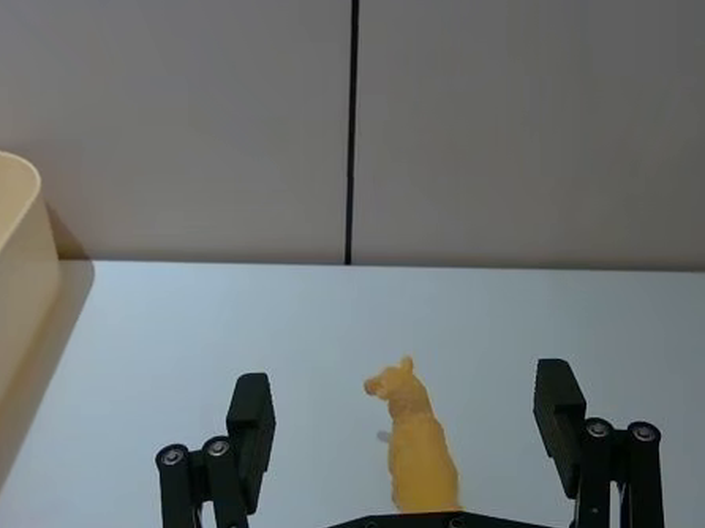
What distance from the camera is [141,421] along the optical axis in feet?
1.117

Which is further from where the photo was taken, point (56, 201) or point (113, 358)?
point (56, 201)

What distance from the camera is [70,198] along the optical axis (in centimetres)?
40.8

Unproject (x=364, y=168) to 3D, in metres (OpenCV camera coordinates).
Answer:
(0.008, -0.059, 0.387)

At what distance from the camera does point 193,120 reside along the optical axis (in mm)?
370

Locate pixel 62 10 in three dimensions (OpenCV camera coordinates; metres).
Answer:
(-0.150, -0.131, 0.327)

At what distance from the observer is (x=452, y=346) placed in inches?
15.30

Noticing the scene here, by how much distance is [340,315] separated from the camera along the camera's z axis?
1.321ft

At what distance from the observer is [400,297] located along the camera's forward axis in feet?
1.358

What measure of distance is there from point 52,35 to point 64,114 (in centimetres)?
4.9

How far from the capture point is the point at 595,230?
41.6 cm

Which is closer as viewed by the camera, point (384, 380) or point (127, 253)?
point (384, 380)

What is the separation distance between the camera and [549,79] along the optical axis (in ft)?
1.120

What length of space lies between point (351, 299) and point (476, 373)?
0.095 m

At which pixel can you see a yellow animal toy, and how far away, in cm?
[418,448], 26.6 cm

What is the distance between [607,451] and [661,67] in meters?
0.270

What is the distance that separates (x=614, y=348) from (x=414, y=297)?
0.433 ft

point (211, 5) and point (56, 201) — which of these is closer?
point (211, 5)
